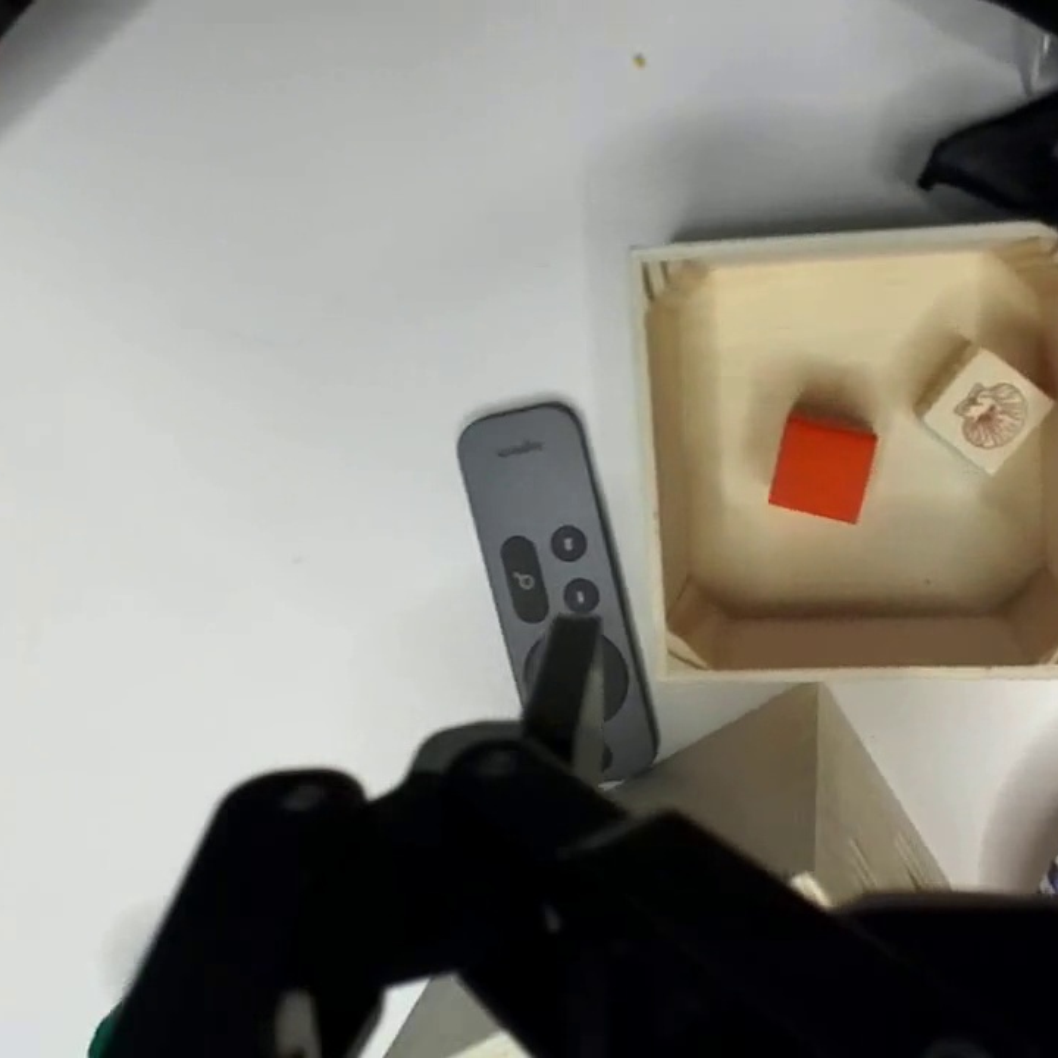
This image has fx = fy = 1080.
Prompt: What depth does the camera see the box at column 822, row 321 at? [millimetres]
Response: 364 mm

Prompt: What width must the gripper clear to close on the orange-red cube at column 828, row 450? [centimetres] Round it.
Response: 3 cm

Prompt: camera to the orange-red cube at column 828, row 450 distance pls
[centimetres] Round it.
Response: 34 cm

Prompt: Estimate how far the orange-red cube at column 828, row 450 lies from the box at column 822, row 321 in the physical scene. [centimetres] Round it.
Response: 5 cm

